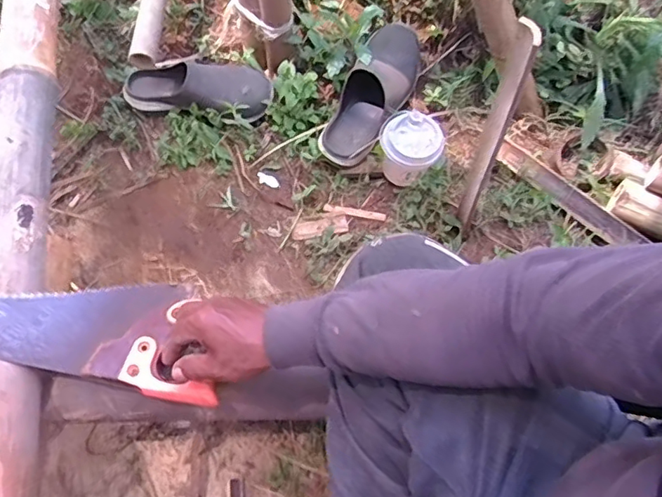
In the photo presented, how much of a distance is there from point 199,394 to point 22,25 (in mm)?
565

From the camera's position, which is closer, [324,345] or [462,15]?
[324,345]

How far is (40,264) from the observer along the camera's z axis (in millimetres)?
602

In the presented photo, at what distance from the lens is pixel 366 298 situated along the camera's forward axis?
0.482m

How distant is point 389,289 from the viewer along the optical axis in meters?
0.481

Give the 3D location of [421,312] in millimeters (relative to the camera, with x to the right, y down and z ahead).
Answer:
(73, 52, 450)

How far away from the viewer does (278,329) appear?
497 mm

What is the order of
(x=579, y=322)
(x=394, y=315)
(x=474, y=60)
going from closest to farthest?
(x=579, y=322) → (x=394, y=315) → (x=474, y=60)

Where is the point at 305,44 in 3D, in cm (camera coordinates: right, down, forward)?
(-4.5, -35.9, 94.3)

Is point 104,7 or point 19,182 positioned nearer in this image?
point 19,182

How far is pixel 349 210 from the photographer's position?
2.893 feet

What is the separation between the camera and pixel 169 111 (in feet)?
3.120

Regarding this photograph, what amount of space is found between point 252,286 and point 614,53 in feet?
2.161

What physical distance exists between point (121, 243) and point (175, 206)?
106 mm

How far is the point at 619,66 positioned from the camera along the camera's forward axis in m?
0.855

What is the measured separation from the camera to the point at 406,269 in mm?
516

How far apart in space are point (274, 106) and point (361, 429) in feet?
1.885

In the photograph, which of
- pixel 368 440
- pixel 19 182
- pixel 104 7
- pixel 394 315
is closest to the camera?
pixel 394 315

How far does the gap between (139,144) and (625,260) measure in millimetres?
798

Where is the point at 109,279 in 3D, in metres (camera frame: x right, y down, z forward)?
(-0.348, 0.049, 0.837)

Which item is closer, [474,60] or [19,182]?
[19,182]

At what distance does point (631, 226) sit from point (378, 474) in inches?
21.69

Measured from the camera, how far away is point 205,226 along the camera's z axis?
874mm
